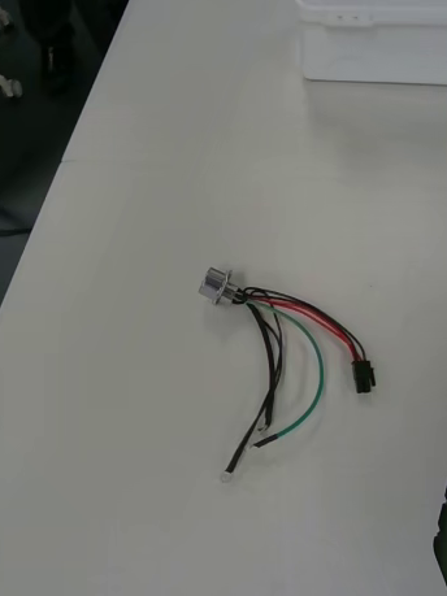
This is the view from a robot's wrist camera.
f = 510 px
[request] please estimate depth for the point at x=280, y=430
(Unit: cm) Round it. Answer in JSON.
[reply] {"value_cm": 42}
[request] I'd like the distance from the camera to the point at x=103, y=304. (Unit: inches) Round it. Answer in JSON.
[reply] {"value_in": 19}
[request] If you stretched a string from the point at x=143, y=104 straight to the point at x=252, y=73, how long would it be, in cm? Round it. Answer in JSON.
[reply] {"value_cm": 14}
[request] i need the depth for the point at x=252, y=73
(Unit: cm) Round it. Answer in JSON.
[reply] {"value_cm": 60}
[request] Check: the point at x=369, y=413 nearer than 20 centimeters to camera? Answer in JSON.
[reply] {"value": false}
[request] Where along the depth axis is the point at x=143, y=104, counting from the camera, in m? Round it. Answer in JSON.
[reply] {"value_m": 0.60}
